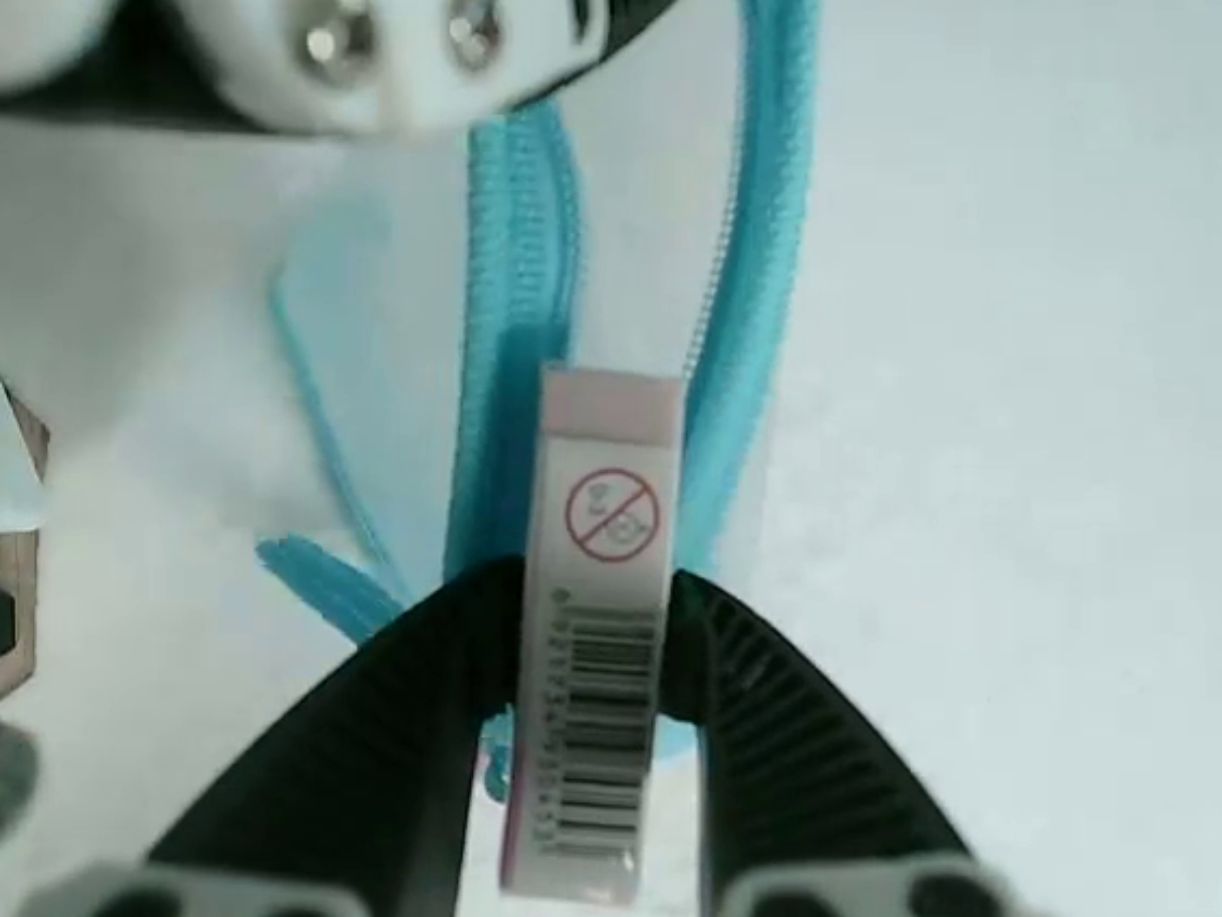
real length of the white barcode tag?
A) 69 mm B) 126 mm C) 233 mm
A
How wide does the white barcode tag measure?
17 mm
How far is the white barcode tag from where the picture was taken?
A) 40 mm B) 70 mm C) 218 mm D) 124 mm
D
